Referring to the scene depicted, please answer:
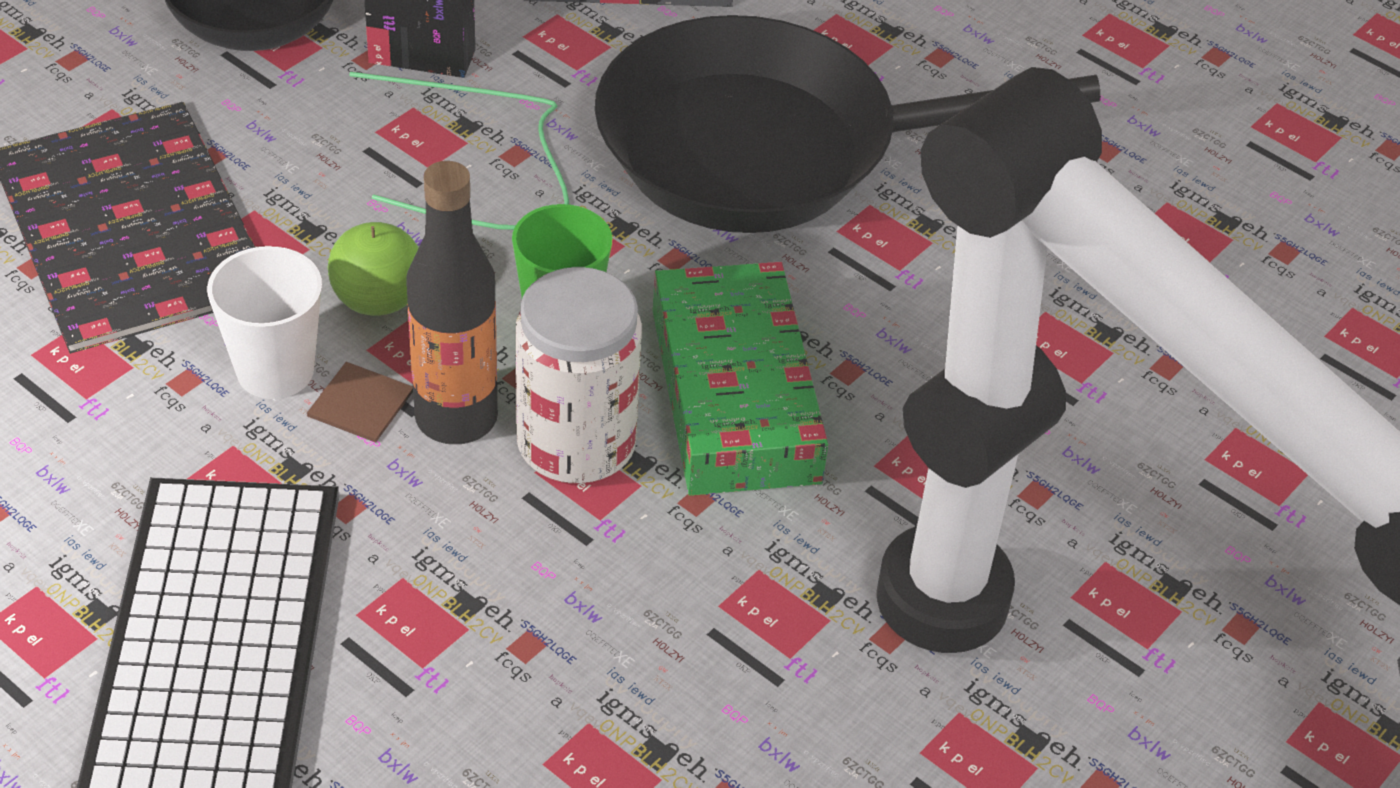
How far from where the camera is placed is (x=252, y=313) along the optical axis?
1.638 metres

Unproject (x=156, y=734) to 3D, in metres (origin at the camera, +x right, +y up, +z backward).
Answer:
(-0.341, -0.214, -1.414)

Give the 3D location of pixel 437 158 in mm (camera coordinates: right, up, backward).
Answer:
(-211, 189, -1812)

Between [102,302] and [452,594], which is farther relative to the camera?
[102,302]

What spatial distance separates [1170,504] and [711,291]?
1.201 ft

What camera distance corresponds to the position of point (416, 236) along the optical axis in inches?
68.91

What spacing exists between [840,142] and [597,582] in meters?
0.493

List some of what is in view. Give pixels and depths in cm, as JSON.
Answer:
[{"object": "tile", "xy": [360, 401], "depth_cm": 162.7}, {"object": "pan", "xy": [754, 120], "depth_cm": 185.8}]

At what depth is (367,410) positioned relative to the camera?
1.621 metres

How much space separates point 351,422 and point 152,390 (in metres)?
0.149

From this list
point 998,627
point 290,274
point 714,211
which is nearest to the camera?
point 998,627

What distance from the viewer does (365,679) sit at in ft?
4.825

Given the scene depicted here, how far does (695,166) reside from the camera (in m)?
1.816

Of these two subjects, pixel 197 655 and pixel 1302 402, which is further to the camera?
pixel 197 655

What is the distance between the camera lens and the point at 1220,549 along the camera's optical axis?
1.583m

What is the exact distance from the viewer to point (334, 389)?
163.3 cm

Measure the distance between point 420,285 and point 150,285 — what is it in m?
0.287

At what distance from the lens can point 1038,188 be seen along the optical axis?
1.225 m
